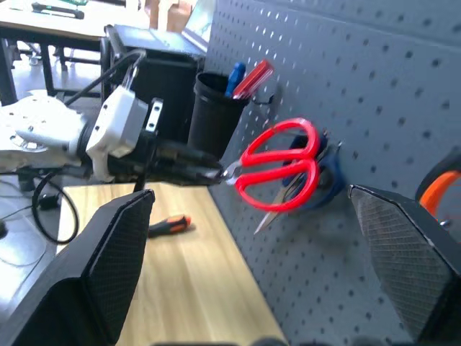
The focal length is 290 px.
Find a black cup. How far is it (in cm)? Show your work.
Position in the image: (217, 113)
Endpoints: (194, 104), (236, 124)
Size in the image = √((236 − 194)² + (124 − 104)²) = 47 px
Real size ≈ 6.6 cm
Depth = focal length × real size ÷ size in the image = 290 × 6.6 ÷ 47 = 40.7 cm
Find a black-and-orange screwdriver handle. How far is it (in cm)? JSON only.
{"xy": [173, 225], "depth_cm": 50.3}
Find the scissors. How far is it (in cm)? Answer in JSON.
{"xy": [301, 158], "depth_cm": 25.6}
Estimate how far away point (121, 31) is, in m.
0.76
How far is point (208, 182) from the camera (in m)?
0.29
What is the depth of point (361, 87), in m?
0.26
